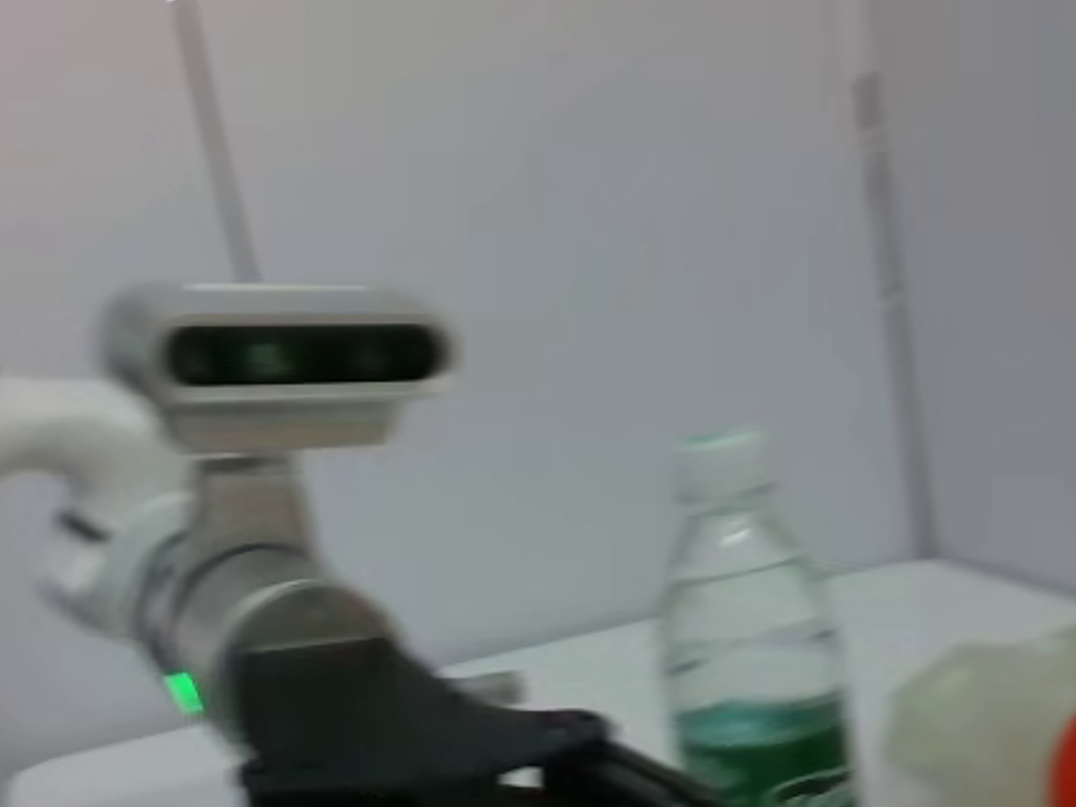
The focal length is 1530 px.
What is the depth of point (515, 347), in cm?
92.8
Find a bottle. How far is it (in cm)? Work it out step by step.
Pixel: (745, 623)
Edges: (672, 714), (841, 693)
Size in pixels = √((841 - 672)² + (714 - 693)²) = 170 px
True size ≈ 5.4 cm
Distance = focal length · true size / size in pixels = 1530 · 5.4 / 170 = 48.6 cm
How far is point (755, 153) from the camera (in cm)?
94.4
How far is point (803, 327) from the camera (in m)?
0.975
